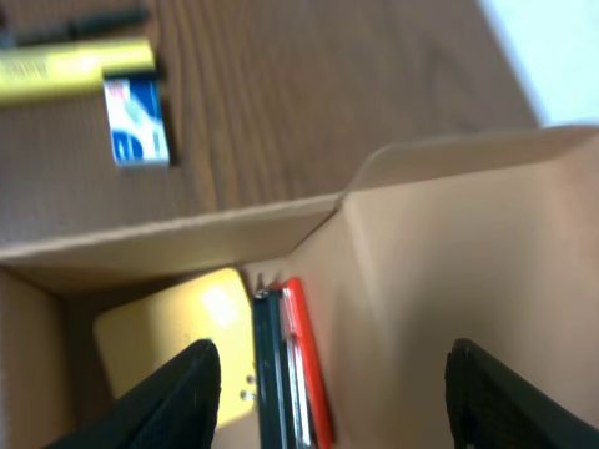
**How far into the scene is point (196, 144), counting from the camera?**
About 27.6 centimeters

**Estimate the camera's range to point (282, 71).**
About 31.3 centimeters

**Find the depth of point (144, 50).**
About 26.7 centimeters

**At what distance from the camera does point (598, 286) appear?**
About 20.4 centimeters

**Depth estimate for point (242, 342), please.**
About 23.7 centimeters

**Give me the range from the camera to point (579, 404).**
About 18.3 centimeters

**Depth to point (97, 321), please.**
About 22.6 centimeters

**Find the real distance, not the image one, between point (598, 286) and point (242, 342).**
About 19.8 centimeters

